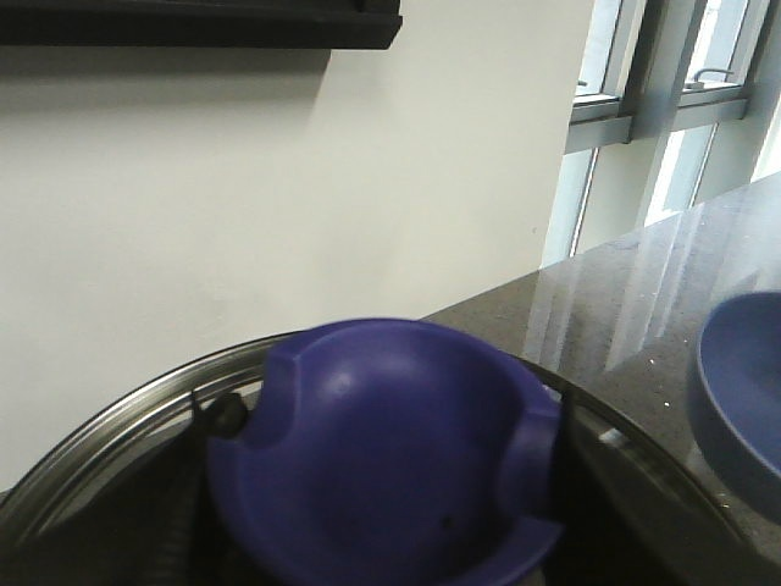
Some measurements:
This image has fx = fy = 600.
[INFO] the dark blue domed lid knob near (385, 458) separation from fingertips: 1cm
